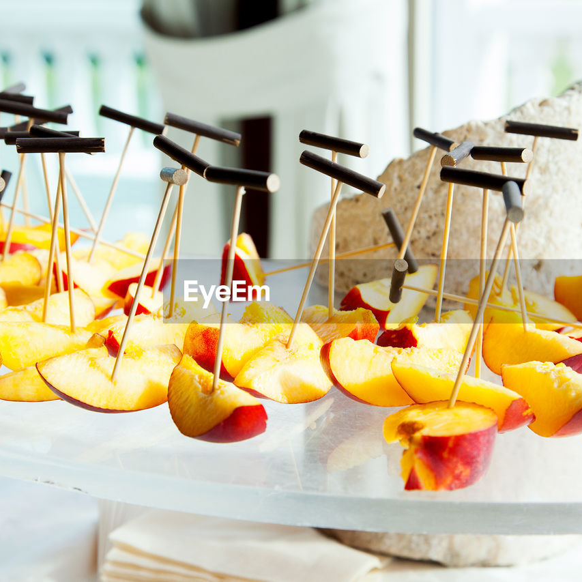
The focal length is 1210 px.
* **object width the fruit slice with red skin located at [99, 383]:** 0.029 m
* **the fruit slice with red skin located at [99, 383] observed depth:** 0.556 m
